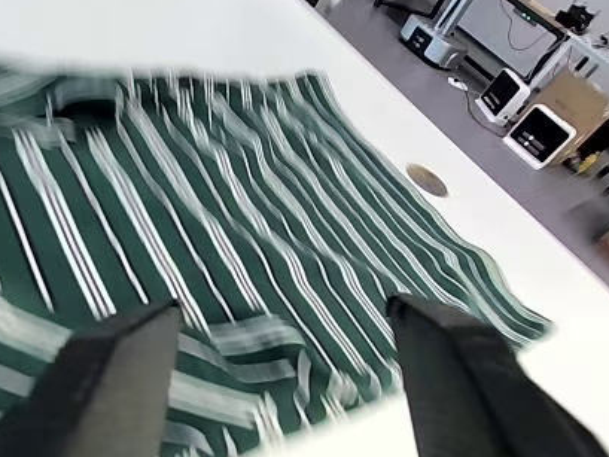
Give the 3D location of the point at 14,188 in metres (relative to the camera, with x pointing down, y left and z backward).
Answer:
(-0.019, 0.142, -0.222)

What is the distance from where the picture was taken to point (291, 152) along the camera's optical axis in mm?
383

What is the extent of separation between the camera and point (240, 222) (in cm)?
28.7

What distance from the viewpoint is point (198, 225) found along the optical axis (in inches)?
10.46

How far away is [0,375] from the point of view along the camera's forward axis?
16.1 cm

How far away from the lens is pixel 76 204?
233 mm

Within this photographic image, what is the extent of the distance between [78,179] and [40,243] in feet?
0.168

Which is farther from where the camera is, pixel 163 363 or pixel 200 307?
pixel 200 307

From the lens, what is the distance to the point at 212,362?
20.7cm

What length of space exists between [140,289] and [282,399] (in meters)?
0.086

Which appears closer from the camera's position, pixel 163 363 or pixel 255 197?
pixel 163 363

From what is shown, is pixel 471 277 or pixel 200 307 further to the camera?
pixel 471 277

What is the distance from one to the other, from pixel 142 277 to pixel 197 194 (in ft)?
0.268

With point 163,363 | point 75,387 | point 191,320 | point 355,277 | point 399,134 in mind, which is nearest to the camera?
point 75,387

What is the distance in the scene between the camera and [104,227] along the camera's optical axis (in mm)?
232

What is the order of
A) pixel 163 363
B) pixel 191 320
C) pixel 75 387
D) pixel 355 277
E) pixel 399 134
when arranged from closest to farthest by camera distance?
pixel 75 387 → pixel 163 363 → pixel 191 320 → pixel 355 277 → pixel 399 134

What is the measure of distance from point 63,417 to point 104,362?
0.010 m

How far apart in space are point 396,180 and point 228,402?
290 mm

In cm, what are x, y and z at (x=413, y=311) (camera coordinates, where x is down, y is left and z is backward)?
(1.7, -2.2, -9.1)

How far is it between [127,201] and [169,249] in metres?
0.038

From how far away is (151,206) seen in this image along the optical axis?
0.848 feet

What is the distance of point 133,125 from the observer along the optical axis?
11.90 inches

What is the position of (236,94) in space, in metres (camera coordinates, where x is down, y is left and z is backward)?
(-0.117, 0.060, -0.402)
